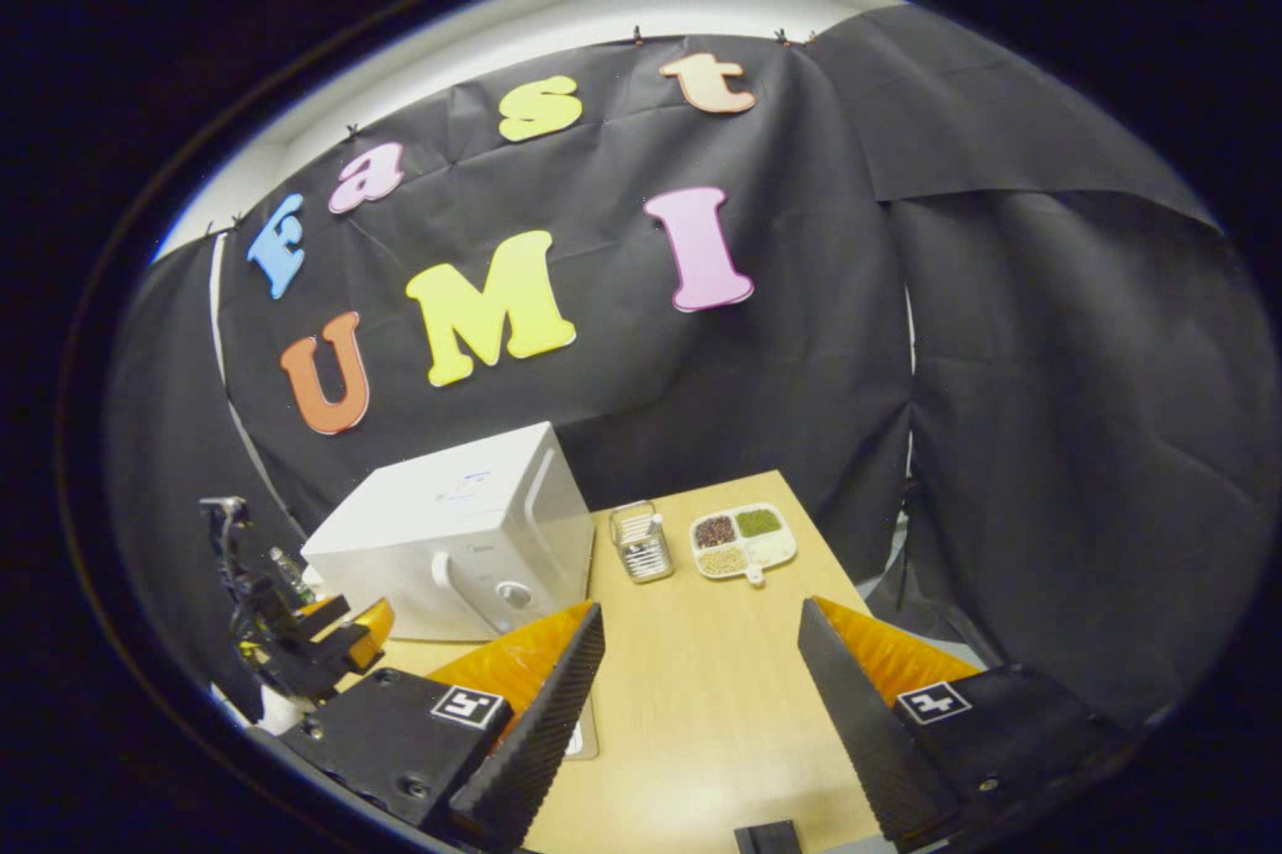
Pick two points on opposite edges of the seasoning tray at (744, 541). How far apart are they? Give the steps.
Physical size ≈ 16.0 cm
Edges: (695, 560), (793, 534)
Size in the image = √((793 - 695)² + (560 - 534)²) = 101 px
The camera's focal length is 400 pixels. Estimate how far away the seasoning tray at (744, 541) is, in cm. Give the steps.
Depth = focal length × physical size / size in the image = 400 × 16.0 / 101 = 63.4 cm
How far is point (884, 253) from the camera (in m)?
0.75
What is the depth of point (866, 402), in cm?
90.1
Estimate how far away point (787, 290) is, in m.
0.78
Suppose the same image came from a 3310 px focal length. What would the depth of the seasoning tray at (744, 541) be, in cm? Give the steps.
Depth = focal length × physical size / size in the image = 3310 × 16.0 / 101 = 524.4 cm
